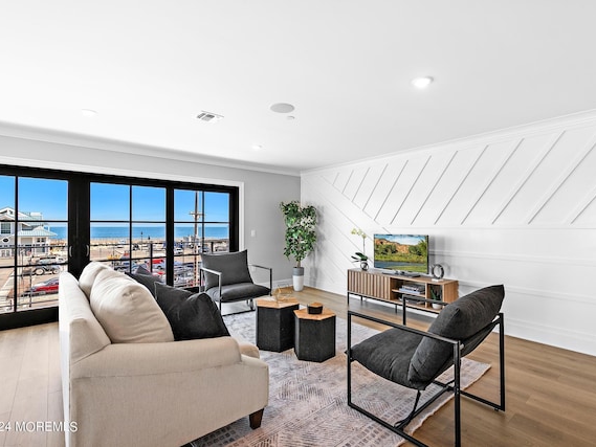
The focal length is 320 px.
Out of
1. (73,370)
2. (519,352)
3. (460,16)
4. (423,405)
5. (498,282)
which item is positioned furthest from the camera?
(498,282)

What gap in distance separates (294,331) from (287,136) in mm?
2287

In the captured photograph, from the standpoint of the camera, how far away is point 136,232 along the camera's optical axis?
480cm

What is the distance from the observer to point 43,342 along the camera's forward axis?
11.4 feet

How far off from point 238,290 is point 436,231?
9.05 ft

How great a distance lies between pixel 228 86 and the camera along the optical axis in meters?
2.60

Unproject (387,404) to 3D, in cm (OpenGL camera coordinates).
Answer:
(62, -125, -222)

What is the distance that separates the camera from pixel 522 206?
11.5ft

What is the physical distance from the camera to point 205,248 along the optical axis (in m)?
5.48

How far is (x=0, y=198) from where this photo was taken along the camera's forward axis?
3.89m

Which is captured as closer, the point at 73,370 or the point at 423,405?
the point at 73,370

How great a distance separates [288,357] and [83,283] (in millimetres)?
1797

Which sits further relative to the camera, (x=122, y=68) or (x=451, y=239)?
(x=451, y=239)

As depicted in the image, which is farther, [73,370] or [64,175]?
[64,175]

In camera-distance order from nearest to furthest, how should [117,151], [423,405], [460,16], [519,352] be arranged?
[460,16] < [423,405] < [519,352] < [117,151]

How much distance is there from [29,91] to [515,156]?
474 cm

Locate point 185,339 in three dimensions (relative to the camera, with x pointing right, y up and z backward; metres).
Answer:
(-0.61, -0.64, -1.80)

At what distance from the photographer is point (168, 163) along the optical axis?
5004 mm

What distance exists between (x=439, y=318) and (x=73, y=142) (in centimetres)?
461

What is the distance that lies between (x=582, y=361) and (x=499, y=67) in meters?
2.74

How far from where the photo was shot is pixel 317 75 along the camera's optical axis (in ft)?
7.88

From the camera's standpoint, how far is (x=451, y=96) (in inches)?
107

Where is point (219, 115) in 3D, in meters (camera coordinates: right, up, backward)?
(-0.79, 1.09, -3.29)
